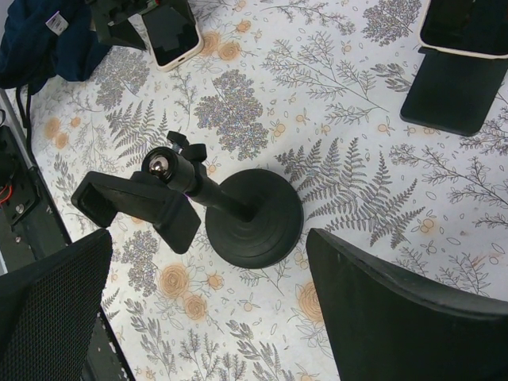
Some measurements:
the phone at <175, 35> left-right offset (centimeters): left by 5
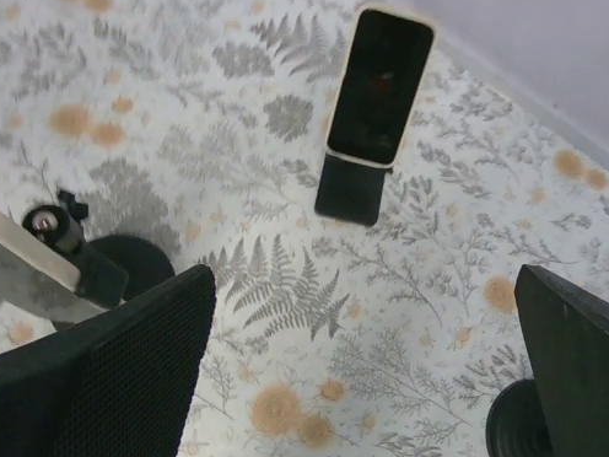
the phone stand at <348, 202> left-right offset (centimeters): left by 2
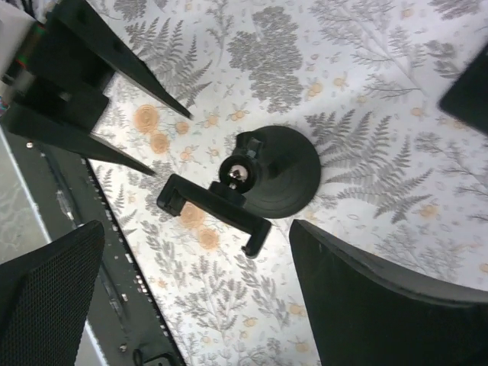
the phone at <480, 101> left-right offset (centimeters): right by 28
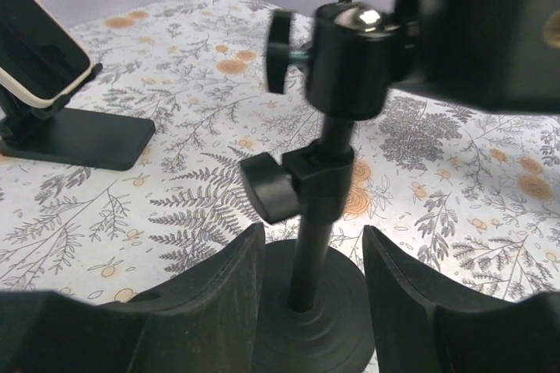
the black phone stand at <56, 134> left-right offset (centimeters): left by 25
